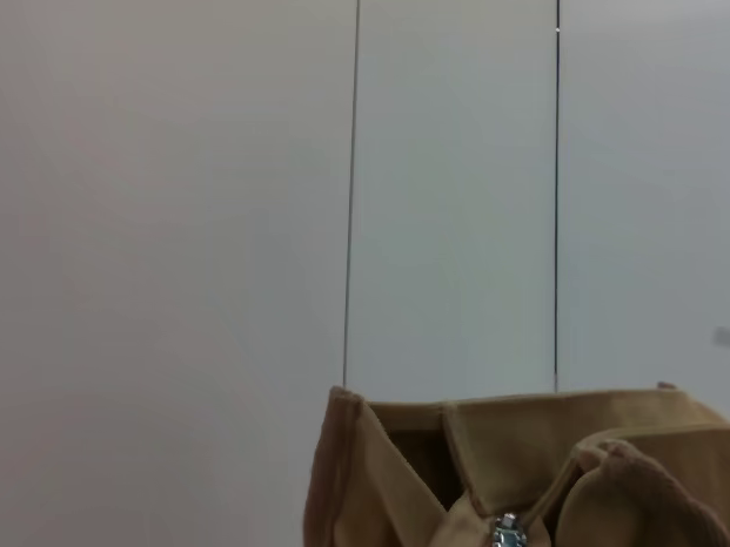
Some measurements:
| farther item, the spot at x=175, y=61 vs the spot at x=718, y=279 | spot at x=718, y=279 |
| the spot at x=141, y=439 depth estimate (cm) | 46.0 |
| distance camera to the spot at x=120, y=328 (cm) | 44.4 |
| the spot at x=297, y=136 distance from viewpoint (cm) | 57.0 |
| distance the spot at x=297, y=136 to the spot at x=141, y=439 (cm) | 25.9 |
